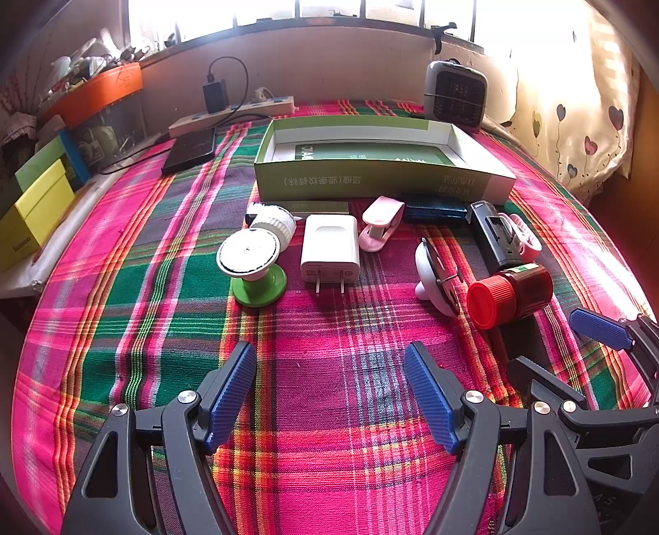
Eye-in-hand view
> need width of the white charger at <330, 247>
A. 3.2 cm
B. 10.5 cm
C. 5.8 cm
A. 3.2 cm
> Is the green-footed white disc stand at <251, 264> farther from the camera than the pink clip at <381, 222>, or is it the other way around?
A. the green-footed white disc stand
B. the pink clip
B. the pink clip
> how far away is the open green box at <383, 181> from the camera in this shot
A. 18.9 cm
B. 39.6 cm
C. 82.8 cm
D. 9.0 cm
A. 18.9 cm
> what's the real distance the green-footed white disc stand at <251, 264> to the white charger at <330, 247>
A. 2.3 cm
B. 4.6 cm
B. 4.6 cm
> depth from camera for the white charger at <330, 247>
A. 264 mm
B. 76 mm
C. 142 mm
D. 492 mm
C. 142 mm
